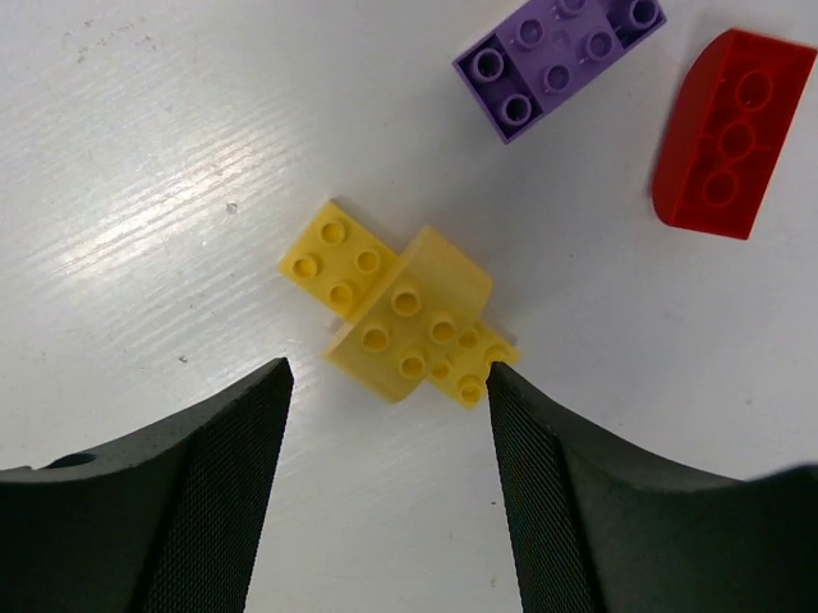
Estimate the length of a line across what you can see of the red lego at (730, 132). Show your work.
Physical size ~ 3.7 cm
Endpoints: (674, 111), (780, 151)
Size in pixels = sqrt((780 - 674)**2 + (151 - 111)**2) = 113 px
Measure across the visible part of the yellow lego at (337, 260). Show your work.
Physical size ~ 3.0 cm
Endpoints: (312, 292), (364, 228)
Size in pixels = sqrt((364 - 312)**2 + (292 - 228)**2) = 82 px
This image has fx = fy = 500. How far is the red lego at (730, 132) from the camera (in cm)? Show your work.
Distance = focal length * physical size / size in pixels = 500 * 3.7 / 113 = 16.4 cm
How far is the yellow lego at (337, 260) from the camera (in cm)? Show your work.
Distance = focal length * physical size / size in pixels = 500 * 3.0 / 82 = 18.3 cm
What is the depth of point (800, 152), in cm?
18.8
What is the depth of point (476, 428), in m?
0.214
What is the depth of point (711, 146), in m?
0.166
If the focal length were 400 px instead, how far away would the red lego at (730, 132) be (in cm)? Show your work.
Distance = focal length * physical size / size in pixels = 400 * 3.7 / 113 = 13.1 cm
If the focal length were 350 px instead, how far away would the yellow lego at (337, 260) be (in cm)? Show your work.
Distance = focal length * physical size / size in pixels = 350 * 3.0 / 82 = 12.8 cm
